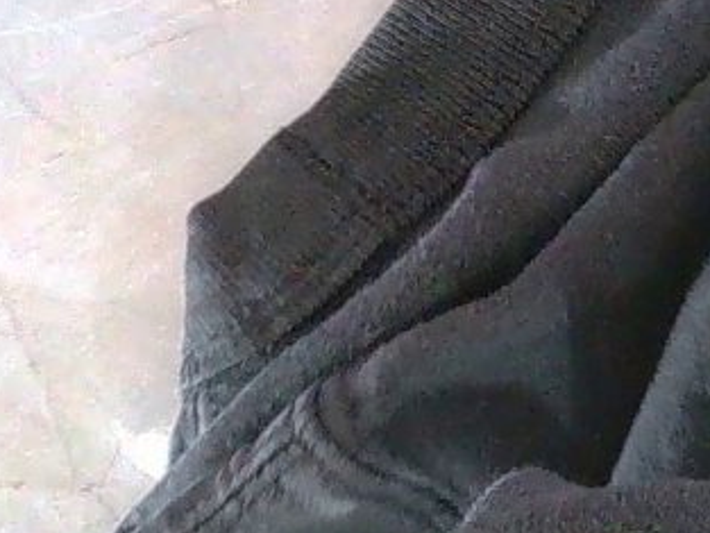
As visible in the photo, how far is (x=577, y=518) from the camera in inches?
3.04

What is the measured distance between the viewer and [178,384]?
14.9cm

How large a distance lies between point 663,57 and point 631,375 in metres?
0.044

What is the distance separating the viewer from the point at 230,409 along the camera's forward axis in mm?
127

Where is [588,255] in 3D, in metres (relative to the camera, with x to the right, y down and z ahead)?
(0.031, -0.002, 0.117)

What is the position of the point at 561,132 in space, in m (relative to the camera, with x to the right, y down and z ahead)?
(0.028, -0.018, 0.121)

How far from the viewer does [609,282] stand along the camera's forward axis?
0.385 ft

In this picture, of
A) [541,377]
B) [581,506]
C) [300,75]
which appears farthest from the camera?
[300,75]

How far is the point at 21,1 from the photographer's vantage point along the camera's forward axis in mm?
148

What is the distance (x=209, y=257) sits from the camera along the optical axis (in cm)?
13.2

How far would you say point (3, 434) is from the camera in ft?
0.515

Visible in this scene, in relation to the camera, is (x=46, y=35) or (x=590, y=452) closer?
(x=590, y=452)

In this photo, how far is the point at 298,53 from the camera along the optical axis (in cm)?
13.9

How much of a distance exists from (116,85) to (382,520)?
0.080m

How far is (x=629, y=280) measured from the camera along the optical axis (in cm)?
11.8

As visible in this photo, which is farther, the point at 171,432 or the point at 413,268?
the point at 171,432

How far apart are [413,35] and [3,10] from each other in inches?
2.63

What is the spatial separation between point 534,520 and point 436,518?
0.041m

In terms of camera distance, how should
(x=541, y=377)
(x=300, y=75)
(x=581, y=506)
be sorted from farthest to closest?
(x=300, y=75), (x=541, y=377), (x=581, y=506)

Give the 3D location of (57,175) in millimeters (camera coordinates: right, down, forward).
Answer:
(-47, -14, 150)

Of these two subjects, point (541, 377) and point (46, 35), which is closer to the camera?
point (541, 377)

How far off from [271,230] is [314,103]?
2.3cm
